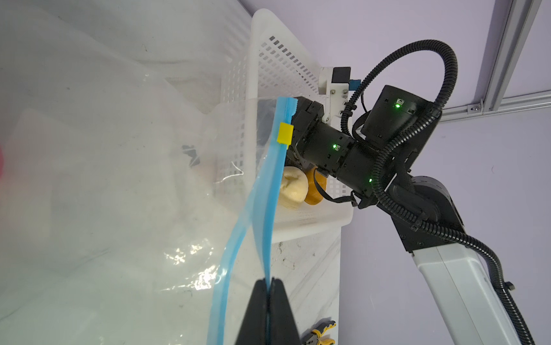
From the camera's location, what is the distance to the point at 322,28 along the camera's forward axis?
441mm

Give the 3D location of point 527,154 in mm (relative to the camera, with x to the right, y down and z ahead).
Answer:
(640, -43, 570)

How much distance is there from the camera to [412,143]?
0.248 m

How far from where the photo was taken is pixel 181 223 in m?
0.274

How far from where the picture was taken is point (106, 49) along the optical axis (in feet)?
0.705

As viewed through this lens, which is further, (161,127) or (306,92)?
(306,92)

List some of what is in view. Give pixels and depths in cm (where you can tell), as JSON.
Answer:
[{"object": "zipper", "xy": [267, 196]}, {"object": "zip-top bag", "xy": [99, 179], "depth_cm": 20.7}]

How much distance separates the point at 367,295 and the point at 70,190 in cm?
77.7

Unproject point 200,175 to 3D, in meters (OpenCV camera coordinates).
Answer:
(-0.105, 0.004, 0.298)

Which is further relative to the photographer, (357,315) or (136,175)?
(357,315)

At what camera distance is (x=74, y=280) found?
19.0 cm

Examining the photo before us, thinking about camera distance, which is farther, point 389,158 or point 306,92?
point 306,92

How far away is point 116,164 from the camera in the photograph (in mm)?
219

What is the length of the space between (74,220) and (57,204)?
1.8cm

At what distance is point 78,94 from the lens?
196 millimetres

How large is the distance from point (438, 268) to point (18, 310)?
1.231 ft

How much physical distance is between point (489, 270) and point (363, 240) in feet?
1.713

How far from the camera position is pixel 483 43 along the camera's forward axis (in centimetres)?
44.3
